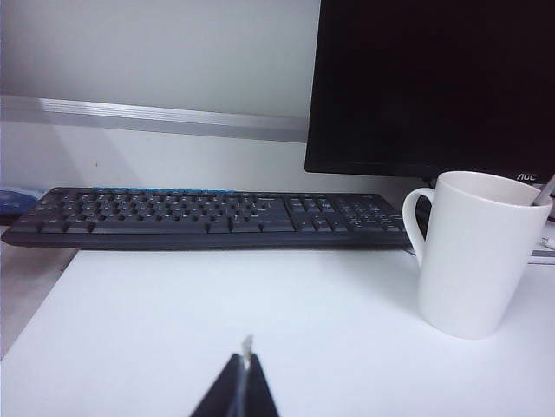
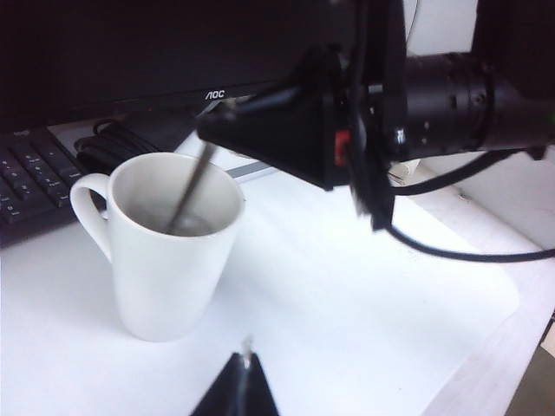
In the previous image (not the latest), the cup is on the right.
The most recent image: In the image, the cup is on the left.
